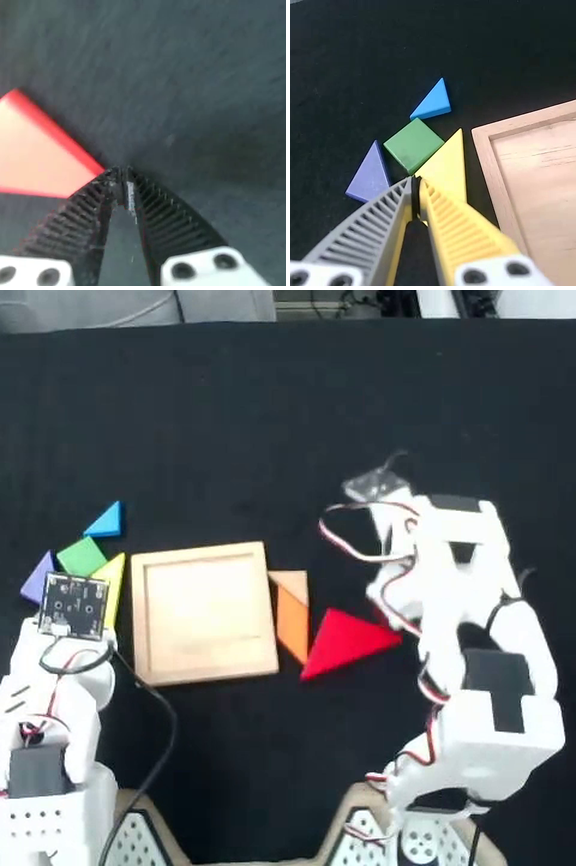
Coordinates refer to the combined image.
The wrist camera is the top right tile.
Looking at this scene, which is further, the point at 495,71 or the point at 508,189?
the point at 495,71

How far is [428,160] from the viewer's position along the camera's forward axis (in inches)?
7.57

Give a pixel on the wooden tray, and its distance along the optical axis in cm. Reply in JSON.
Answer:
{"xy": [482, 160], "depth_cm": 18.8}

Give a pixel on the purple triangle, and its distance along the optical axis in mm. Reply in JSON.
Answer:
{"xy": [370, 176], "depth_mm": 196}

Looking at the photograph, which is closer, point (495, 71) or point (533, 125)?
point (533, 125)

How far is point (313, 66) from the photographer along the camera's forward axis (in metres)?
0.285

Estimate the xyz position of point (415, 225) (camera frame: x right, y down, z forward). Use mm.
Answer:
(-12, 55, 180)

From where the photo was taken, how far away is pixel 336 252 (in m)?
0.083

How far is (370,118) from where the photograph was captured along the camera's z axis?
0.234 m

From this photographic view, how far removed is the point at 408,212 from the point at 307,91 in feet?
0.673

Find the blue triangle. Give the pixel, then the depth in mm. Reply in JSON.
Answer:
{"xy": [433, 102], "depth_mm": 220}

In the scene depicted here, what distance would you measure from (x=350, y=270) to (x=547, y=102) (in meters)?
0.181

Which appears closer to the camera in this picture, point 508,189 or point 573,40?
point 508,189

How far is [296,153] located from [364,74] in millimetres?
96

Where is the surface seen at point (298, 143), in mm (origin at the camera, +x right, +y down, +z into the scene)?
(-118, 0, 237)

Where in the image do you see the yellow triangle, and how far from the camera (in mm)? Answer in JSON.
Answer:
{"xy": [447, 167], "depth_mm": 187}

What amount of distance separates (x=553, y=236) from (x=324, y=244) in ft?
0.423

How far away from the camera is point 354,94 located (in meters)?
0.252

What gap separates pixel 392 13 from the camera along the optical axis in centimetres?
30.2

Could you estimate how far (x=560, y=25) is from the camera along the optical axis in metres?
0.239

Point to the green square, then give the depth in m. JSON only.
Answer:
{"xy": [414, 145], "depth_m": 0.200}

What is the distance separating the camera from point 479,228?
95mm
